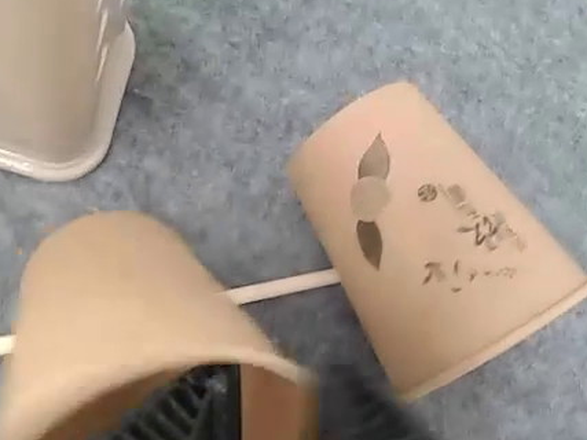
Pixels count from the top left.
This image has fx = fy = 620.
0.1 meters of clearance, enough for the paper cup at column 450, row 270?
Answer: yes
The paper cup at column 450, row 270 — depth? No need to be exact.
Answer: 17 centimeters
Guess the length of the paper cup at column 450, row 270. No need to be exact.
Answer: 8 centimeters
